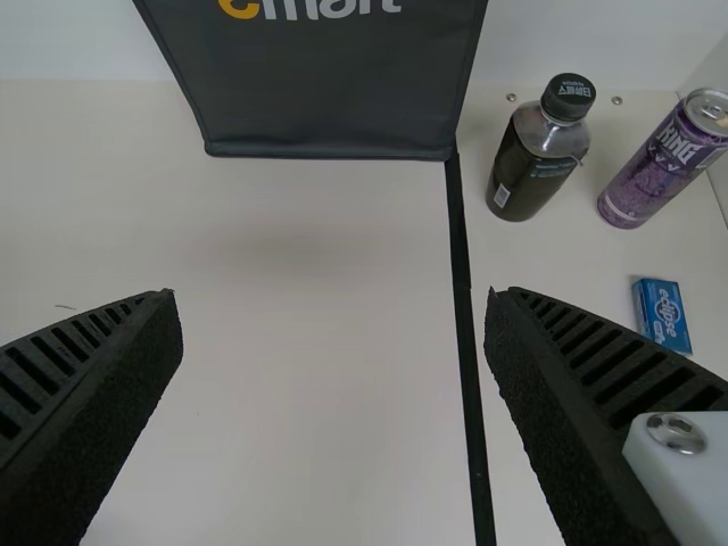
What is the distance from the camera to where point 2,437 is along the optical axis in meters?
0.066

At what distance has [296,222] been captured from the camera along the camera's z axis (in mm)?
504

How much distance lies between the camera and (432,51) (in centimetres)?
41.1

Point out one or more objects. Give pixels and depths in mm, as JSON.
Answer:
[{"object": "dark bottle", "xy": [540, 154], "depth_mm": 399}, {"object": "blue box", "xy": [663, 314], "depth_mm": 443}, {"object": "purple can", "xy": [666, 158], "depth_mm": 408}]

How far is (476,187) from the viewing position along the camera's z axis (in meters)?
0.528

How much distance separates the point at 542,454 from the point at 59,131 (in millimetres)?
664

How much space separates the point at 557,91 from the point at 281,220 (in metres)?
0.303

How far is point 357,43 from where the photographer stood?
1.323ft

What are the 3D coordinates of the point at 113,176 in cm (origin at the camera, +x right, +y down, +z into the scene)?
(-29.9, -11.4, 52.7)

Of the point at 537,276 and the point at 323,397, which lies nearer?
the point at 323,397

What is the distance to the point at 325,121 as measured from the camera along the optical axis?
49.2 centimetres

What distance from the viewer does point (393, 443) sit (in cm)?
40.8

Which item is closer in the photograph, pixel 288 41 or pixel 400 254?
pixel 288 41

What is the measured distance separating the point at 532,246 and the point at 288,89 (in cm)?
31.0

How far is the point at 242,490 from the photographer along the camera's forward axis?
0.389 metres

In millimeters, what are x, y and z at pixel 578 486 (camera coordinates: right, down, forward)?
(33, 33, 68)

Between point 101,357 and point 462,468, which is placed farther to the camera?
point 462,468

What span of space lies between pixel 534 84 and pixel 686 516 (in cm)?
64.5
